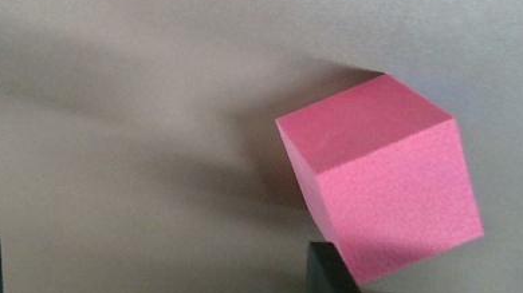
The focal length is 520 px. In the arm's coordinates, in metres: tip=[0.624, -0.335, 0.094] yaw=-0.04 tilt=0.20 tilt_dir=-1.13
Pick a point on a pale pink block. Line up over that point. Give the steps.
Pale pink block: at (376, 153)
Where the gripper would land: (147, 144)
Gap right in the picture ≈ 0.090 m
Gap up in the picture ≈ 0.015 m
Picture right, in the arm's axes = (cos(yaw), sin(yaw)) = (cos(-0.04), sin(-0.04)) = (0.999, -0.040)
Picture up, in the arm's axes = (-sin(yaw), cos(yaw)) = (0.040, 0.999)
Move = gap right × picture right + gap up × picture up = 0.090 × (0.999, -0.040) + 0.015 × (0.040, 0.999) = (0.091, 0.011) m
Target = tip + move = (0.624, -0.335) + (0.091, 0.011) = (0.715, -0.324) m
Length of the move = √(0.091² + 0.011²) = 0.092 m
Already lined up (within 0.02 m)? 0.092 ≥ 0.02, so no
